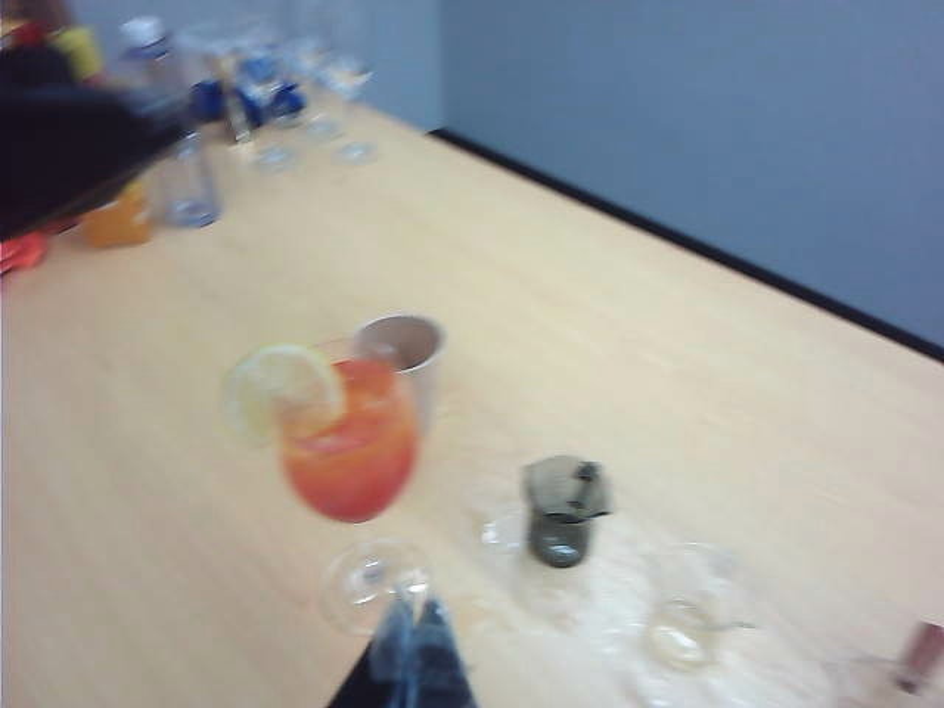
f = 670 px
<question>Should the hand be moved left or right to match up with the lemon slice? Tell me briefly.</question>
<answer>Easy: left.</answer>
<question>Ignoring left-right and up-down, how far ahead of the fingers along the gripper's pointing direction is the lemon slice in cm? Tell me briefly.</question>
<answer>22.3 centimetres ahead.</answer>
